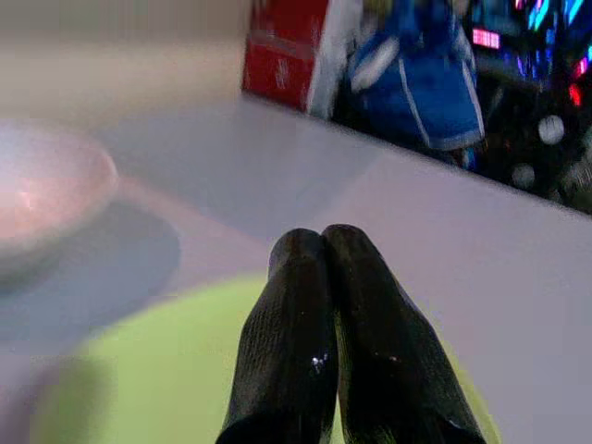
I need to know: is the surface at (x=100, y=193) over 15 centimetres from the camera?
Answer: yes
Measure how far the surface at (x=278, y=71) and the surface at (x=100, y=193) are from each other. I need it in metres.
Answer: 0.580 metres
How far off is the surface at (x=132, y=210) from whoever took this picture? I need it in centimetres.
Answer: 33.1 centimetres
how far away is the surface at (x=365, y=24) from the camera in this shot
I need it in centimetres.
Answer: 75.5 centimetres
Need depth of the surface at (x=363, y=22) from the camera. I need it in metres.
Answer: 0.760 metres
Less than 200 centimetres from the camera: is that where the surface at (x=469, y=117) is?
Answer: yes
